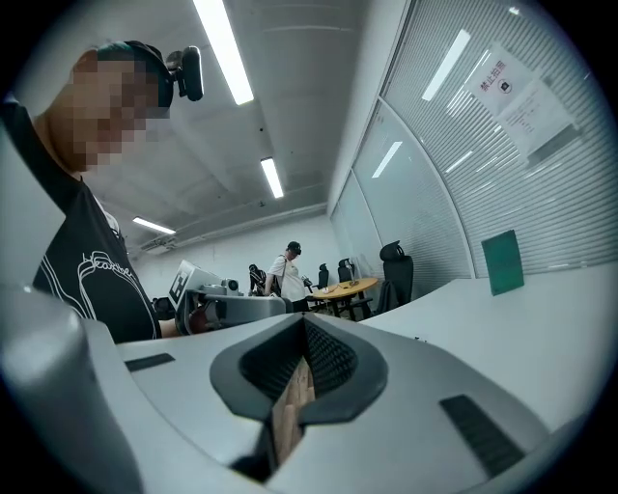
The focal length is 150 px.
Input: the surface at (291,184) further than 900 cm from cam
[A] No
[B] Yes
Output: A
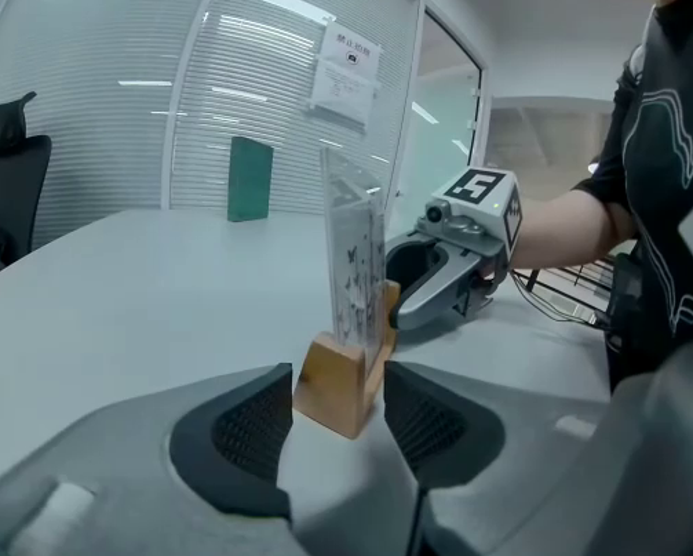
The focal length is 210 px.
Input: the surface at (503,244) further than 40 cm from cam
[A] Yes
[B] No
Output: B
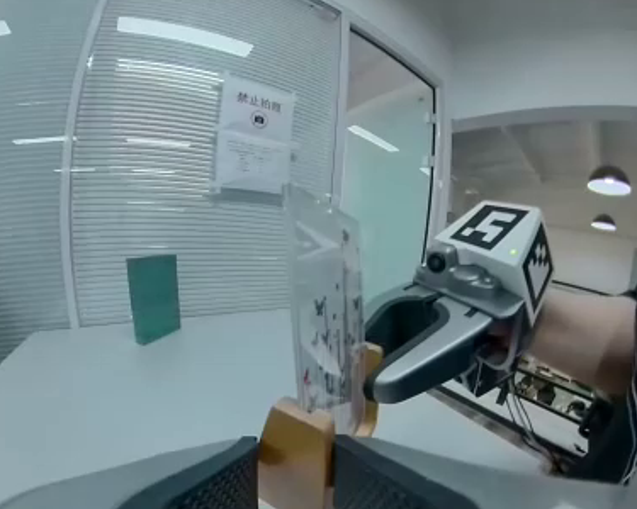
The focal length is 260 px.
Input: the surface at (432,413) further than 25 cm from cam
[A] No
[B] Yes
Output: B
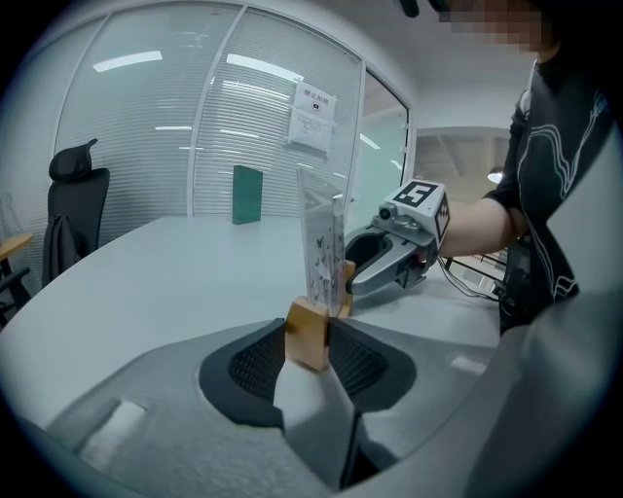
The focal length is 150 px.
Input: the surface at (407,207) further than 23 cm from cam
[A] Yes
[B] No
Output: B
